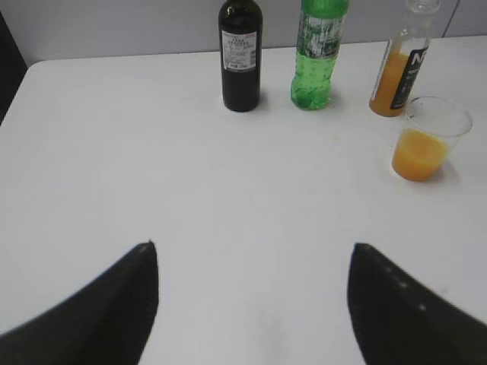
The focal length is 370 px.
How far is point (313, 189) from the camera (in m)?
0.477
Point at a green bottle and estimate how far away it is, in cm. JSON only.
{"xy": [317, 53], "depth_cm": 51.1}
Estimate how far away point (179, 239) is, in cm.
42.7
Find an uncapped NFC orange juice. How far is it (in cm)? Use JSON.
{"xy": [401, 64], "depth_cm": 51.4}
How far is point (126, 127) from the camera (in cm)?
55.7
